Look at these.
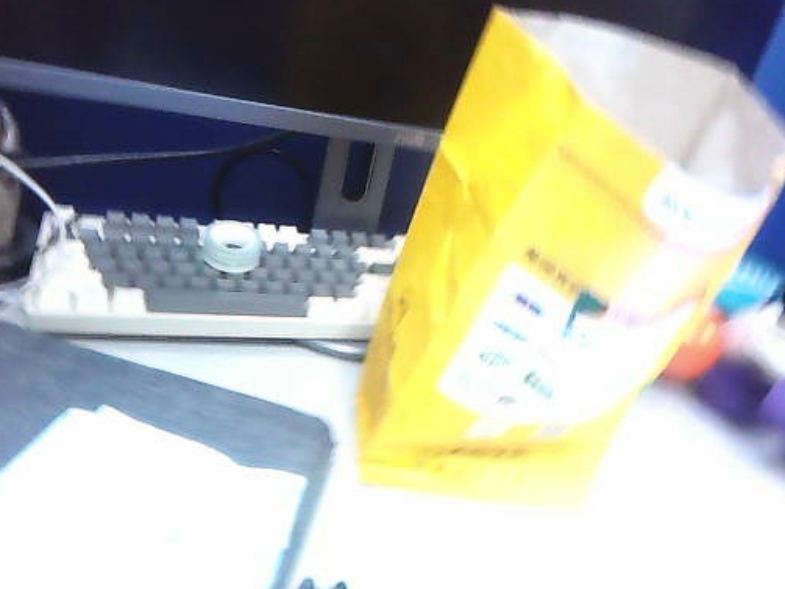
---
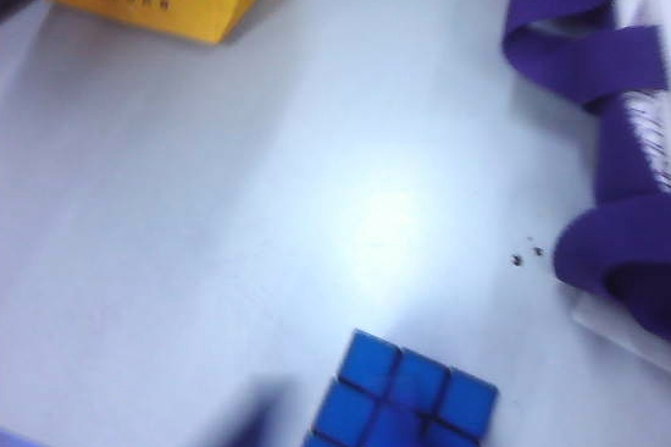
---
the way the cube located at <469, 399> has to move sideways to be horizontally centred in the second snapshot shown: left.
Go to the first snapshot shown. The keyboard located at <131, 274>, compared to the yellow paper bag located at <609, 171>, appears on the left side in the image.
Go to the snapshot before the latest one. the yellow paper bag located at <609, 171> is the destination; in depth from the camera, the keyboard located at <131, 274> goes closer
